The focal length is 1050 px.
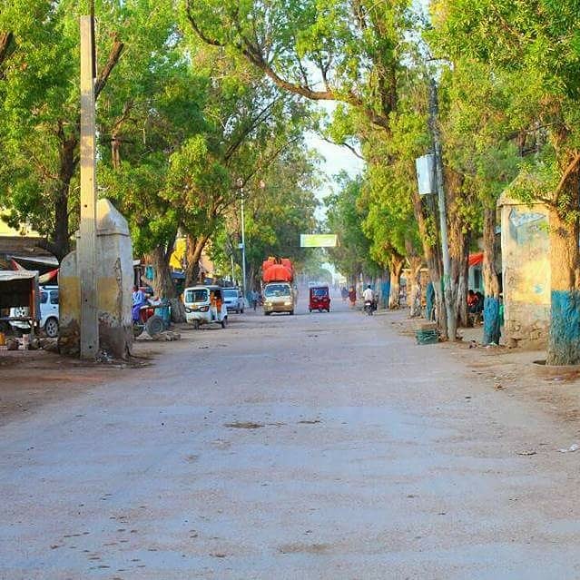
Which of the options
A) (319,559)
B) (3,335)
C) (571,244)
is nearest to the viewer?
(319,559)

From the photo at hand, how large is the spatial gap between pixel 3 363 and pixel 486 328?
42.7 ft

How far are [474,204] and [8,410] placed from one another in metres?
22.5

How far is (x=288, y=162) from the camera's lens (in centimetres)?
6438

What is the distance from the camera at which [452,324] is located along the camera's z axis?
32781mm

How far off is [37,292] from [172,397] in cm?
1362

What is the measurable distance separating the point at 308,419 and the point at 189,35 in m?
20.5

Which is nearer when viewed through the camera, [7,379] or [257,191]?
[7,379]

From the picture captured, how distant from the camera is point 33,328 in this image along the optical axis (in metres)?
30.8

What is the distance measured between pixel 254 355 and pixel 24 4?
10.7 metres

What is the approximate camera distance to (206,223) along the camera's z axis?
48.5 m

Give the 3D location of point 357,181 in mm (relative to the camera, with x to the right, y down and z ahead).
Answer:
(4747, -7698, 74438)

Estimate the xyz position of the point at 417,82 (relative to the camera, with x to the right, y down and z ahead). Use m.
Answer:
(4.01, -6.51, 33.00)

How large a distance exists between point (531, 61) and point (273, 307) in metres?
56.3

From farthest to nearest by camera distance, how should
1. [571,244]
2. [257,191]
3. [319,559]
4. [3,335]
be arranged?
[257,191] > [3,335] > [571,244] > [319,559]

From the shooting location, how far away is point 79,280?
26.6 meters

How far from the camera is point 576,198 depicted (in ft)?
65.5

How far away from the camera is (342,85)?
31922 mm

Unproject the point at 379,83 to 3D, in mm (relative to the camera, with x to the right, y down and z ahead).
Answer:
(2794, -6435, 32750)

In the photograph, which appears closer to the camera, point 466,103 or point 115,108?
point 466,103

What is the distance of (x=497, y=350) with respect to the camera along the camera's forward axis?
27078 millimetres

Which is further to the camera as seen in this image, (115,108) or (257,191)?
(257,191)

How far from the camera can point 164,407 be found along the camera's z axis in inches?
621
